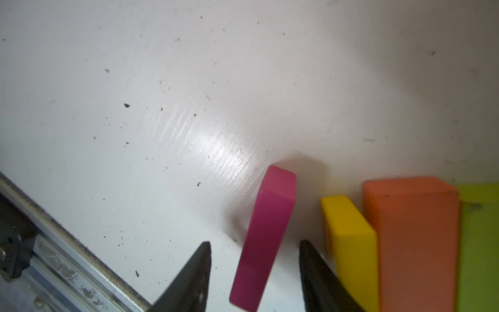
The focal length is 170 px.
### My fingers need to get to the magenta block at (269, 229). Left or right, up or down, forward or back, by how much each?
Right by 0.6 cm, then up by 2.8 cm, then back by 1.0 cm.

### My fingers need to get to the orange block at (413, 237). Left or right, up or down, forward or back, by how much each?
Right by 6.7 cm, then up by 2.5 cm, then back by 1.1 cm.

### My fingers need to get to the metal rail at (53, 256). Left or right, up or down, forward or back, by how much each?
Left by 17.3 cm, then down by 5.4 cm, then forward by 3.3 cm.

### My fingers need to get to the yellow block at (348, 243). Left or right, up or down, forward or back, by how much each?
Right by 3.7 cm, then up by 2.8 cm, then back by 1.6 cm.

